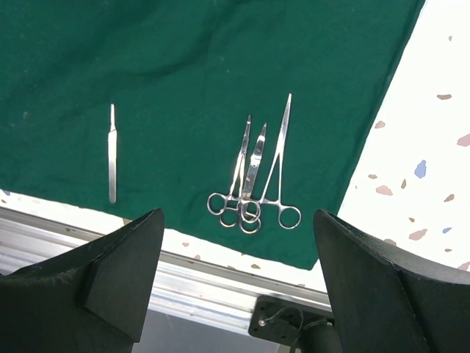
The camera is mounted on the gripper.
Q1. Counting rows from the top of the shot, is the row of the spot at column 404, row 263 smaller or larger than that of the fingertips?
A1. Larger.

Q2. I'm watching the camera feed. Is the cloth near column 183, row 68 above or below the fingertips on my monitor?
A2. Above.

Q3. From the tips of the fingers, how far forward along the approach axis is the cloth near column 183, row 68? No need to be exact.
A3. 0.21 metres.

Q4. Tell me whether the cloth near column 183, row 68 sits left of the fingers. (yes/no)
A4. Yes.

